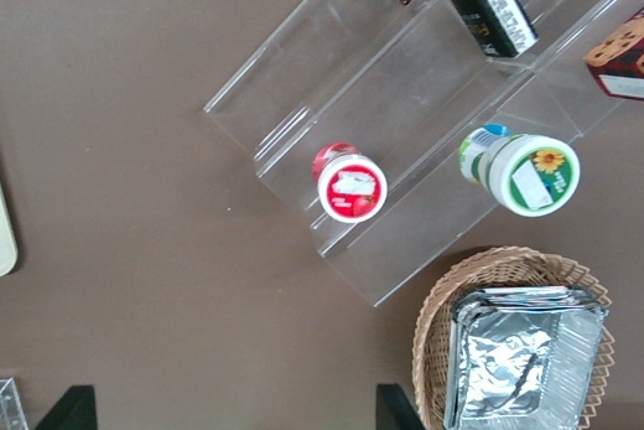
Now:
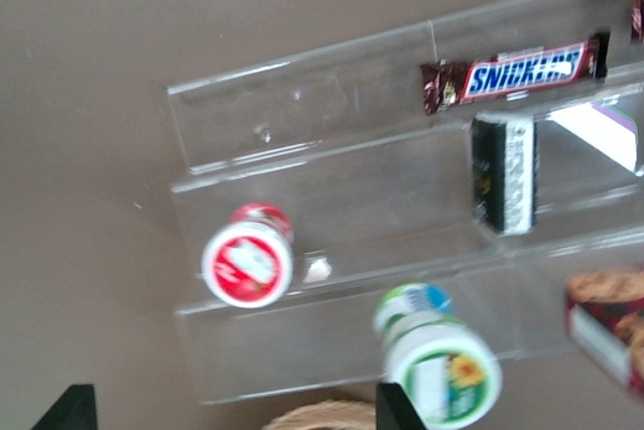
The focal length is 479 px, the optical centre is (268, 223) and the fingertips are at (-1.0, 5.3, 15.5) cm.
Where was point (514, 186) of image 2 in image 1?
[506, 15]
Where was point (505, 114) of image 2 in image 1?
out of view
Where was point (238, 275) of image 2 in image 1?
[350, 199]
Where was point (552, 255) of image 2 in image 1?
[564, 46]
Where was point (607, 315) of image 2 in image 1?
[627, 62]
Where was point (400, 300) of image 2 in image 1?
[472, 146]
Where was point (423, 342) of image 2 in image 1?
[508, 159]
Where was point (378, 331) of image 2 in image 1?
[470, 177]
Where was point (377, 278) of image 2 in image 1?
[443, 145]
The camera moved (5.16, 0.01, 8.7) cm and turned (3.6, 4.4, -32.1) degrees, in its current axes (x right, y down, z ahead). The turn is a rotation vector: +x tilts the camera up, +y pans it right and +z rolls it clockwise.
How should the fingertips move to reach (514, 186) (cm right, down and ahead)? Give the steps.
Same point in image 1: (506, 15)
Lens distortion: small
Corrected for the turn = (506, 15) rotated by (-3.6, -4.4, 32.1) degrees = (521, 194)
Shift in y = 194 - 186 = 8 px, too small to triangulate
Estimated depth: about 30.5 cm
Right of the camera = (x - centre x) * depth / focal length = (514 - 268) * 30.5 / 479 = 15.7 cm
Down from the camera = (y - centre y) * depth / focal length = (186 - 223) * 30.5 / 479 = -2.4 cm
Offset = (right, down, depth) - fingertips = (15.7, -2.4, 30.5) - (-1.0, 5.3, 15.5) = (16.7, -7.7, 15.0) cm
Between the fingers? no
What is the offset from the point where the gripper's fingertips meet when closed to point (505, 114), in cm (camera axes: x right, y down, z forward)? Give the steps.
Same point in image 1: out of view, so can't triangulate
Estimated depth: about 31.2 cm
Right of the camera: about 15.6 cm
Down from the camera: about -7.2 cm
Offset = (right, down, depth) - fingertips = (15.6, -7.2, 31.2) - (-1.0, 5.3, 15.5) = (16.6, -12.5, 15.7) cm
Between the fingers? no
